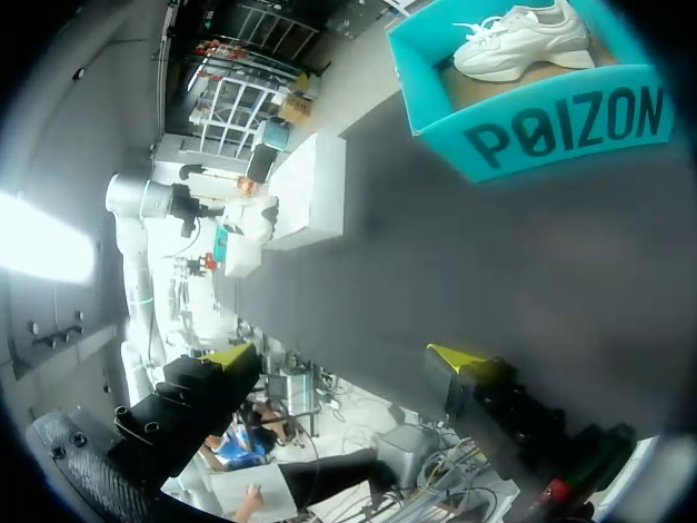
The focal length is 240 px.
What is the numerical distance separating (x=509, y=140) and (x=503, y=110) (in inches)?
2.15

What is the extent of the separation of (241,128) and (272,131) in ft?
2.439

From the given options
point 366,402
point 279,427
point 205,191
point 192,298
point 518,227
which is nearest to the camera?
point 518,227

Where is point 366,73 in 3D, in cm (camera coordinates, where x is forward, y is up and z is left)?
(188.3, 196.6, -19.7)

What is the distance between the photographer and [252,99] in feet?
10.306

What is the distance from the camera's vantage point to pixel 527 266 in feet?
0.815

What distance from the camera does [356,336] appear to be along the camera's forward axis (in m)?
0.520

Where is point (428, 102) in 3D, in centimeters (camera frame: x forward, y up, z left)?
(27.7, 23.5, -12.0)

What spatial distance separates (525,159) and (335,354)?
0.584 meters

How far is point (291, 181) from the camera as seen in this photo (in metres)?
0.669

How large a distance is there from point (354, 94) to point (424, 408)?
8.645 ft

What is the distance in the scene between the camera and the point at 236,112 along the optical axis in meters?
3.281

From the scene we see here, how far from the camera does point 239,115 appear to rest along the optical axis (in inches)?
131.62

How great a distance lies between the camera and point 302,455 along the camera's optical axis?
2157 mm

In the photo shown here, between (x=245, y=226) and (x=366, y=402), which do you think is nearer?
(x=245, y=226)

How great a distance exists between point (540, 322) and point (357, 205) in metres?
0.461

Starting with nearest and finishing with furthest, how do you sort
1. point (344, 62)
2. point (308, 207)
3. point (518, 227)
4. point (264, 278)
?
point (518, 227) → point (308, 207) → point (264, 278) → point (344, 62)

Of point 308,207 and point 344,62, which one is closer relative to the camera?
point 308,207

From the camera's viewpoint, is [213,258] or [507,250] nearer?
[507,250]

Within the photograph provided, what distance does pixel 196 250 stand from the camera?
3783 mm

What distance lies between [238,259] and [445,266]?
3.461 ft

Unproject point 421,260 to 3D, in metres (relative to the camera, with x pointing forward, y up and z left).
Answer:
(0.398, 0.001, -0.128)

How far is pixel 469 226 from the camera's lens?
1.076 feet
